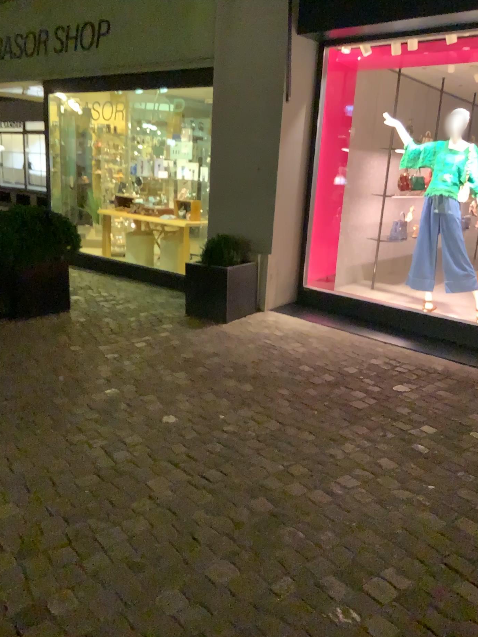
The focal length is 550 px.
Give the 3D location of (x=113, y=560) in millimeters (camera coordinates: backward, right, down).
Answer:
(-2010, -453, 876)

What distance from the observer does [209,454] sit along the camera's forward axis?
2771 millimetres

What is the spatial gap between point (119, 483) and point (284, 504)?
74 centimetres

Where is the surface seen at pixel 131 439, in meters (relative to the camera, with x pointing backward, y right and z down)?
(-2.89, -0.56, 0.63)

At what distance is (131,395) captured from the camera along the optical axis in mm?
3410

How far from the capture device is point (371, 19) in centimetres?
433

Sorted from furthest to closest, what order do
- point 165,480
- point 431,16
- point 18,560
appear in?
1. point 431,16
2. point 165,480
3. point 18,560

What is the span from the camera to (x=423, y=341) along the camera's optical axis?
4.77m

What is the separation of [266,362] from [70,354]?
4.74 ft

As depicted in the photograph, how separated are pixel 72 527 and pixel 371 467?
1.40 m

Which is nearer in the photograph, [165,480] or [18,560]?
[18,560]

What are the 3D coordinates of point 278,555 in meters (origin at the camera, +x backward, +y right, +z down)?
(-2.07, 0.15, 0.88)

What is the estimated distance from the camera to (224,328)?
491cm

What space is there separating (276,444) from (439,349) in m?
2.28

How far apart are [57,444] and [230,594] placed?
132 cm

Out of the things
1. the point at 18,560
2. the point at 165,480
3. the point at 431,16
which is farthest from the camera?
the point at 431,16

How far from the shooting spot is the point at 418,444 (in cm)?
293

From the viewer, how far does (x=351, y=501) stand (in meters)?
2.42

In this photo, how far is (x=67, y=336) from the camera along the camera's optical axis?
4.45 meters

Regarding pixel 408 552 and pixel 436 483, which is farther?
pixel 436 483

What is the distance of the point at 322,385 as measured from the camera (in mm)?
3712

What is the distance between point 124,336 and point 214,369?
1.00 meters
